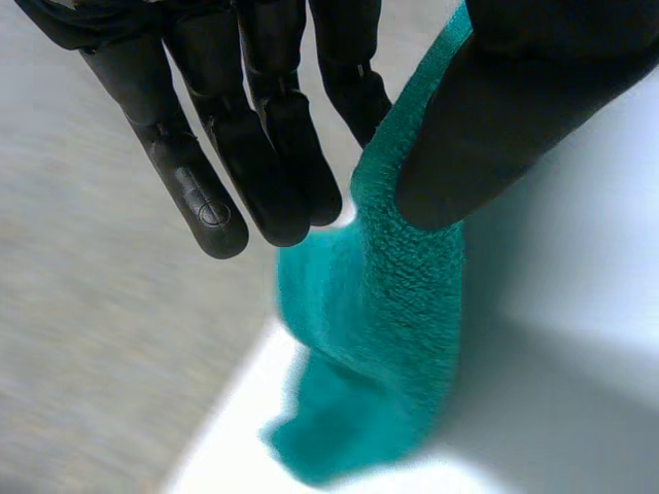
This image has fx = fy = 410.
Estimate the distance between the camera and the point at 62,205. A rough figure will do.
23 in

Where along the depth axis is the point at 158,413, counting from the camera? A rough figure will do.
25 in

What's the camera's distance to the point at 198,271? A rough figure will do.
26 in

